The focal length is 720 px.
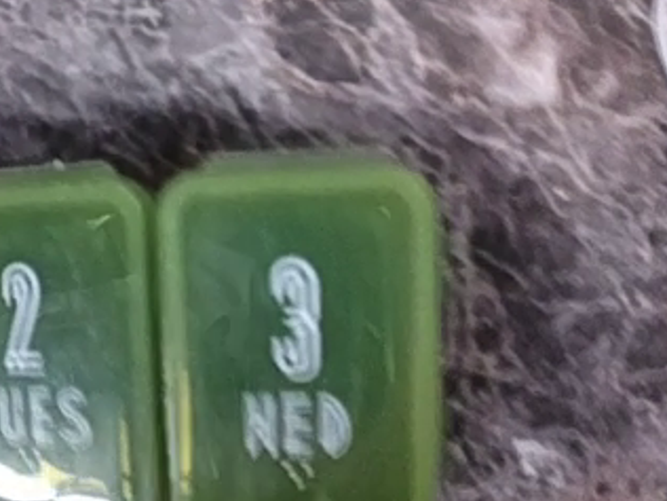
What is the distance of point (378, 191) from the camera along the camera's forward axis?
0.071 m

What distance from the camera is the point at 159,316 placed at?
0.242 ft

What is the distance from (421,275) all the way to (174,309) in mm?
25

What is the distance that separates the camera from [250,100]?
0.095 metres

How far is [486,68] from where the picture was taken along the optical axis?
0.305 feet

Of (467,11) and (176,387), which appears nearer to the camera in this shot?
(176,387)

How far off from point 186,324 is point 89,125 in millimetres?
40

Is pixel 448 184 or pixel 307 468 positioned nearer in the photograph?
pixel 307 468

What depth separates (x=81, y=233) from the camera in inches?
2.86

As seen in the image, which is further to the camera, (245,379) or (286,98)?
(286,98)

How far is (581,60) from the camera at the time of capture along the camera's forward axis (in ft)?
0.302

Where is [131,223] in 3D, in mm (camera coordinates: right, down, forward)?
(-21, -3, 73)

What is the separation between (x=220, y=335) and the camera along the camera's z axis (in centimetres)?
7.2

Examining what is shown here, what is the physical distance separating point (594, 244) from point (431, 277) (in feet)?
0.109

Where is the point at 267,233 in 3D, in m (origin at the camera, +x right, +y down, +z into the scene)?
(-0.007, -0.002, 0.071)

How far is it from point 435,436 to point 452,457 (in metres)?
0.026

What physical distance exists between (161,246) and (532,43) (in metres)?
0.056

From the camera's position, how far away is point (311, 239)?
0.233 ft

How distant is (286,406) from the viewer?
0.235 feet

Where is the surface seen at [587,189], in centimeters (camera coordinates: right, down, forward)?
(3.4, -0.8, 9.3)
